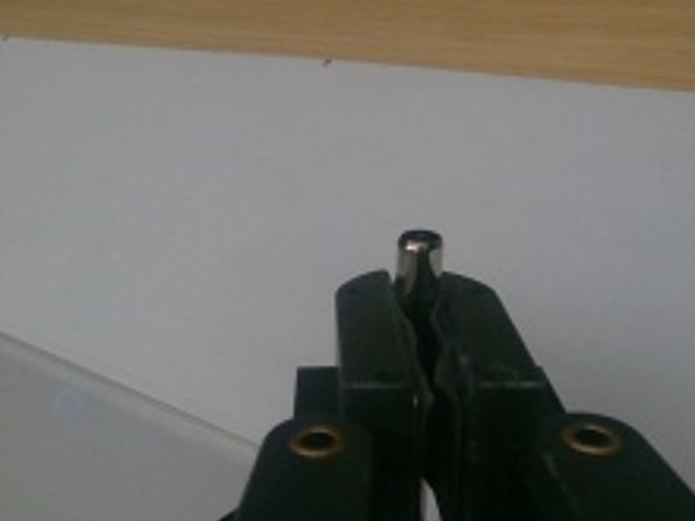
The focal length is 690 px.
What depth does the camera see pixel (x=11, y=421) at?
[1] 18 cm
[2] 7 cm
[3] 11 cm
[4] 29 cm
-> 1
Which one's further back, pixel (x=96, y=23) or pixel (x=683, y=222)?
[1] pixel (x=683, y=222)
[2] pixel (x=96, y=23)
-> 2
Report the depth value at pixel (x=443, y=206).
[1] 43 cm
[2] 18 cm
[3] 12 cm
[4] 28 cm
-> 2
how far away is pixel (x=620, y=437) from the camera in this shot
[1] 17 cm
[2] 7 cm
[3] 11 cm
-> 2
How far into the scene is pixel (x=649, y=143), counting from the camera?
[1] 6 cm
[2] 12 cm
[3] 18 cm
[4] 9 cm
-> 3
